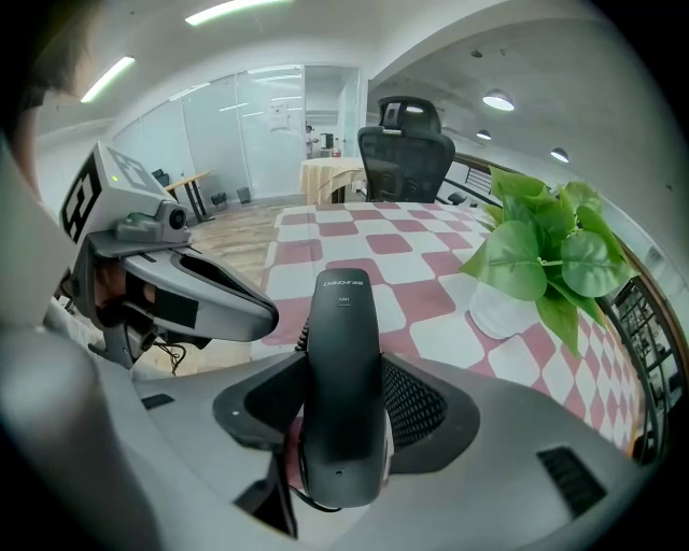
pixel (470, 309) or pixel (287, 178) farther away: pixel (287, 178)
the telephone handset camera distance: 108 mm
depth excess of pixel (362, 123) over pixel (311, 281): 1966 mm
